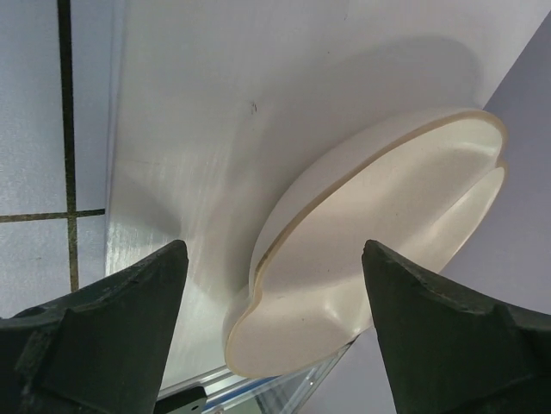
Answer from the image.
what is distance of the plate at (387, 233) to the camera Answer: 20.9 cm or so.
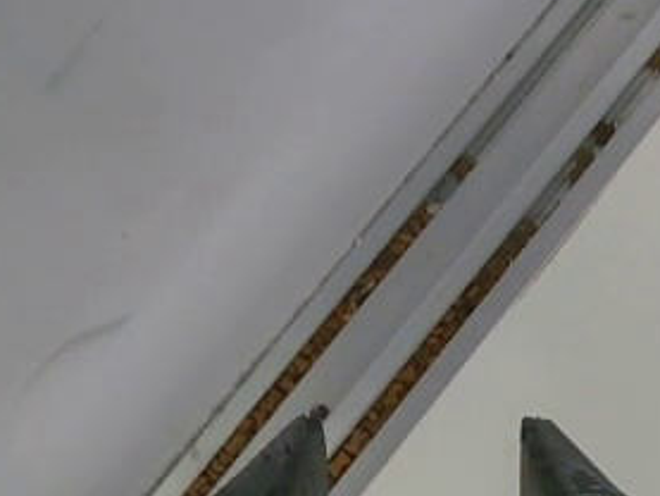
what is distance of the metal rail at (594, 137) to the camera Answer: 37.5 cm or so.
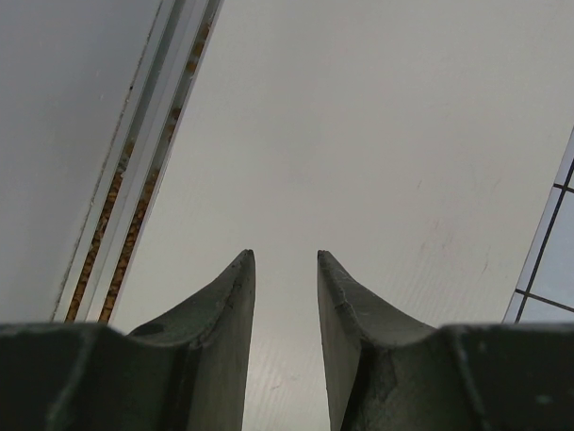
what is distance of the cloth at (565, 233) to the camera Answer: 26.4 cm or so.
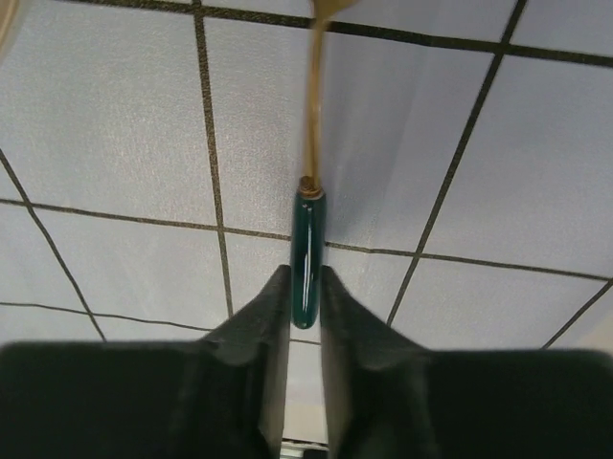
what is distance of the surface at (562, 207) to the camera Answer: 13.4 cm or so.
